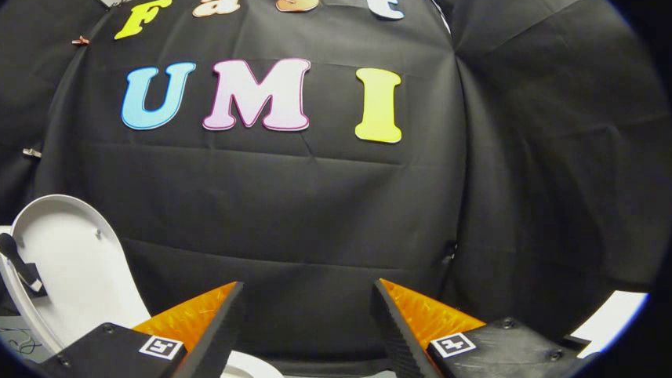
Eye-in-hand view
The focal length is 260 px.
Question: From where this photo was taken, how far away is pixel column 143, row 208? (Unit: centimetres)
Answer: 68.7 cm

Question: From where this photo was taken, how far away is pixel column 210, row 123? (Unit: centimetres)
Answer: 76.0 cm

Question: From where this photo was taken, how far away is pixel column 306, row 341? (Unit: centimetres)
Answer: 70.4 cm

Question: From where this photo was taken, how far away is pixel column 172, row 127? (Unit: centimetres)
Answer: 74.6 cm

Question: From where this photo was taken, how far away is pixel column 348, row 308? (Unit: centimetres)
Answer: 72.8 cm

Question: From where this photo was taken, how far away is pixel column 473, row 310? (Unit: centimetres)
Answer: 70.7 cm

